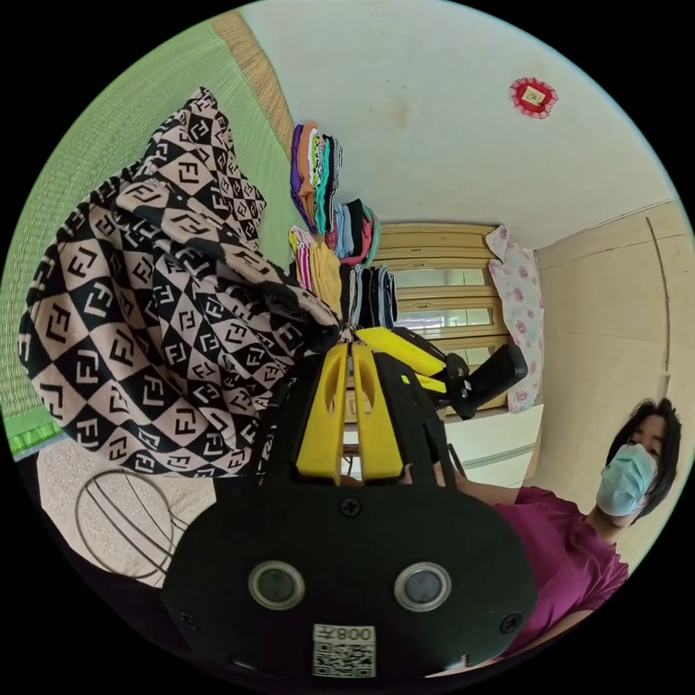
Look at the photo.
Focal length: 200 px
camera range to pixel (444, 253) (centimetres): 167.7
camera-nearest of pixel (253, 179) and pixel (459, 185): pixel (253, 179)
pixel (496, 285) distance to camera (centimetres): 158.2
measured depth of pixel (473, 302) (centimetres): 174.5
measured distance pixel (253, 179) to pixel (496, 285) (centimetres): 205.0
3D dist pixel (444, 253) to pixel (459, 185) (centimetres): 67.4
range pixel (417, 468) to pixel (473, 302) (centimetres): 212.9
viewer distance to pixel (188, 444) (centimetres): 15.9
